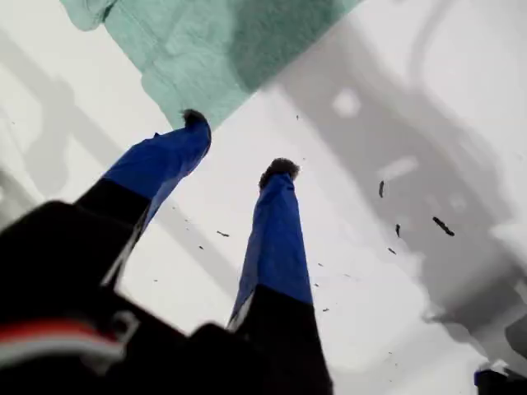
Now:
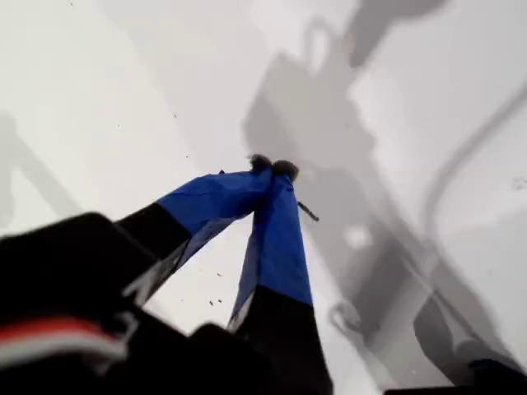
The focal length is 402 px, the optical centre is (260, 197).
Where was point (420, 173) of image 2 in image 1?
out of view
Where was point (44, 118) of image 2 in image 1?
[114, 93]
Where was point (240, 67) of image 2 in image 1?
[401, 70]
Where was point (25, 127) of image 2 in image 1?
[85, 100]
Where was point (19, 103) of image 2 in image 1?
[76, 72]
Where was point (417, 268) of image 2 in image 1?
out of view
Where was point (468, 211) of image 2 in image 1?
out of view
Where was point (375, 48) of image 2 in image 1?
out of view
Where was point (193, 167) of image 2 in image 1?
[312, 165]
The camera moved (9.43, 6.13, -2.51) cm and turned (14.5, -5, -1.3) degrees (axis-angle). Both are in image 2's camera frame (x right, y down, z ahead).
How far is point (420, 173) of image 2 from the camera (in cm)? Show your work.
Match in image 1: out of view, so can't triangulate
Estimated depth ≈ 19.0 cm
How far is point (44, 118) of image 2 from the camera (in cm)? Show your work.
Match in image 1: (114, 93)
Lens distortion: small
Corrected for the turn = (114, 93) rotated by (-14.5, 5, 1.3) degrees = (158, 196)
Parallax in x = 158 − 44 = 114 px
Pixels from centre = 158 − 260 = -102 px
Depth = (focal length × move right − pixels from centre × move ahead) ÷ parallax = (402 × 9.43 − (-102) × (-2.51)) ÷ 114 = (3790.86 − 256.02) ÷ 114 = 3534.84 ÷ 114 = 31.0 cm
